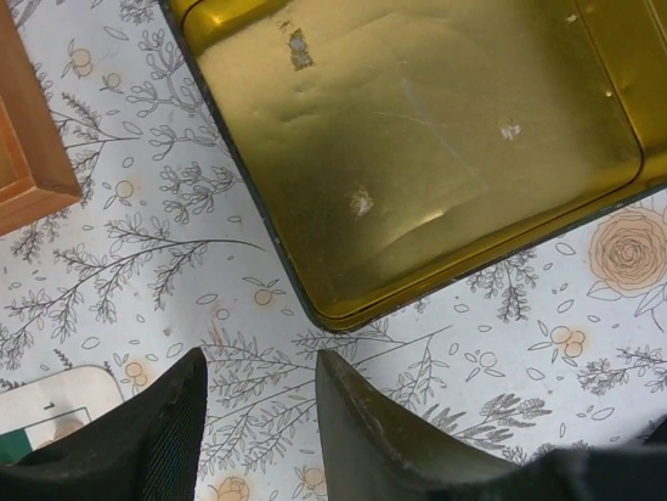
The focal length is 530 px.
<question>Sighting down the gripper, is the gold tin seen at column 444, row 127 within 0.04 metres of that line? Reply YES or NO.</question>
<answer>NO</answer>
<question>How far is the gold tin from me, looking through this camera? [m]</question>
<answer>0.247 metres</answer>
